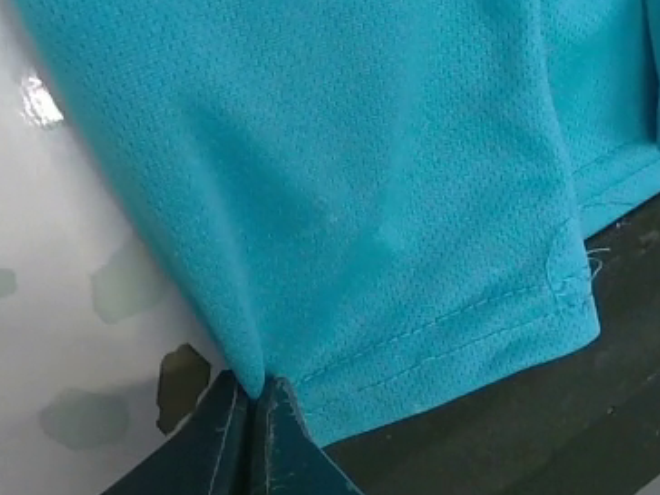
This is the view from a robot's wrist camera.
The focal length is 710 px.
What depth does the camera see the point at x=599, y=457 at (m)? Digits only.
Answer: 0.231
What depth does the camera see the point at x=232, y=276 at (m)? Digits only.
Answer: 0.133
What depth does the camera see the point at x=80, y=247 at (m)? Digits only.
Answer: 0.125
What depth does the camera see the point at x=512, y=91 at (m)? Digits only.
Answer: 0.149
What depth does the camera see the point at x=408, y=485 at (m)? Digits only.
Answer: 0.188
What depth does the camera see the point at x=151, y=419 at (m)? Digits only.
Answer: 0.144
